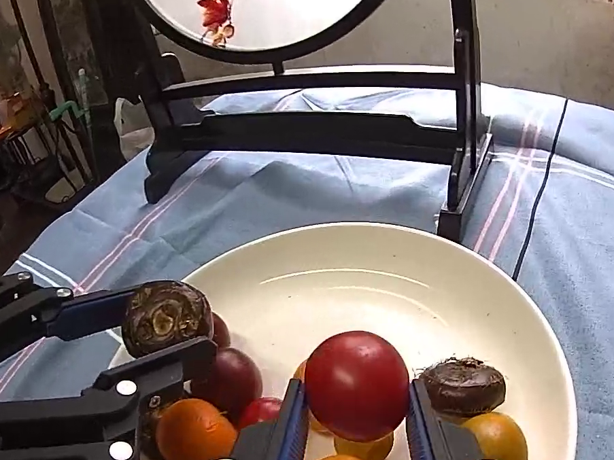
### teleop here, will the red tomato @ x=356, y=376 fit between the pads at 1.6 in open?
yep

### What distance is the dark wrinkled fruit @ x=168, y=312 from the camera at?
roughly 6.4 in

### Estimate how far the red tomato @ x=356, y=376 lies from the white plate @ x=288, y=291 in the physical scene.
roughly 6.8 in

### Can you tell me whether the white plate or the red tomato @ x=356, y=376 is closer to the camera?
the red tomato

